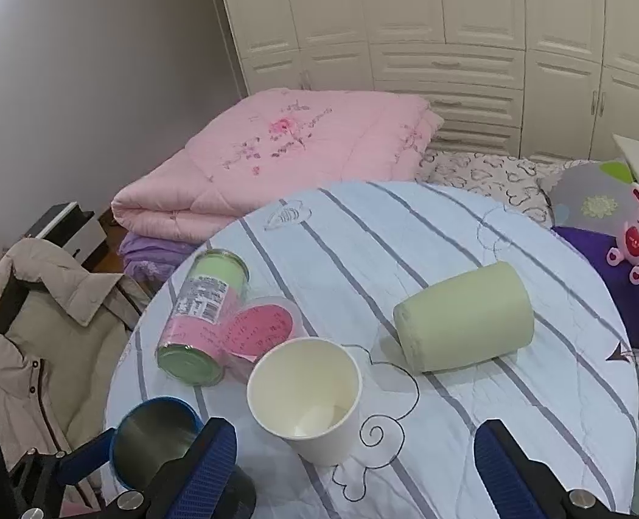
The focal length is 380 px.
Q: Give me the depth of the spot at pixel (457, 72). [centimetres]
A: 165.7 centimetres
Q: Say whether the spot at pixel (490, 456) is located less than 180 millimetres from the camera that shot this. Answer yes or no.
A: yes
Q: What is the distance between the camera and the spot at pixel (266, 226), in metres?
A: 0.522 metres
